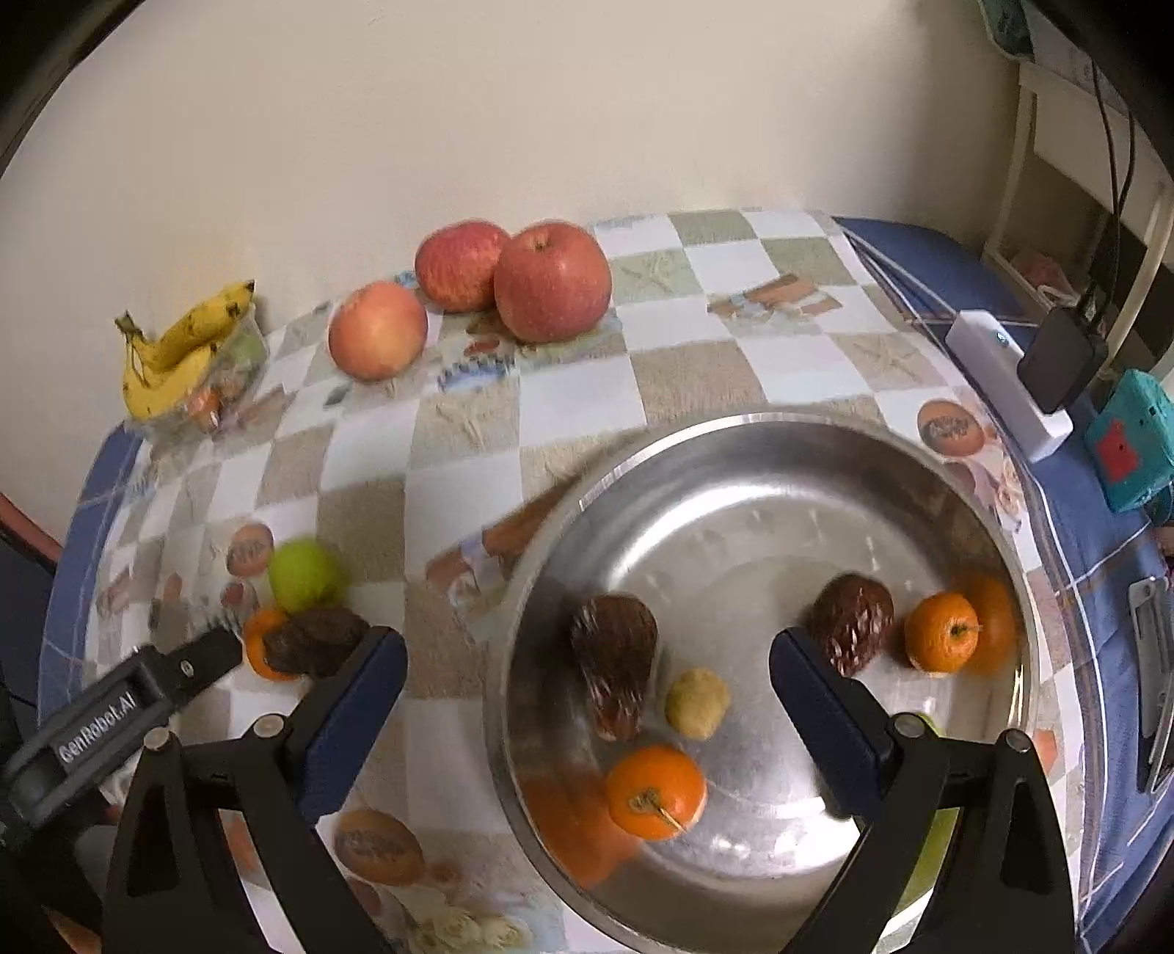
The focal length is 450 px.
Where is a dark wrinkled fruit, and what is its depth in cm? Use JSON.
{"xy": [613, 630], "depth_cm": 15.5}
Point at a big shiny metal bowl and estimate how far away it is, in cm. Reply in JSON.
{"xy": [723, 521], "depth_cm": 19.5}
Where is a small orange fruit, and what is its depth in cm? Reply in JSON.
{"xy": [654, 787], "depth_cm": 12.6}
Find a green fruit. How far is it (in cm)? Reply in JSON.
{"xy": [307, 577], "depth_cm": 18.4}
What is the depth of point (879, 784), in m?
0.05
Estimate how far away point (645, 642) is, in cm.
15.3
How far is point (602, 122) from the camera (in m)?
0.27
